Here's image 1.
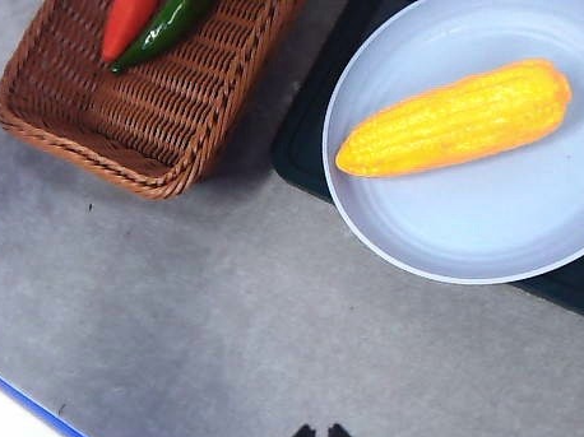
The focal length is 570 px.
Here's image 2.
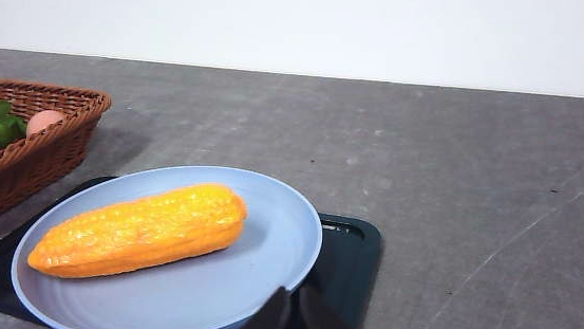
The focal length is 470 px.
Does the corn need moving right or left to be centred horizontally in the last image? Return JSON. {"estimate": "right"}
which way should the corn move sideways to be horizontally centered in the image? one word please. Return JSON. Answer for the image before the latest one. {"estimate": "left"}
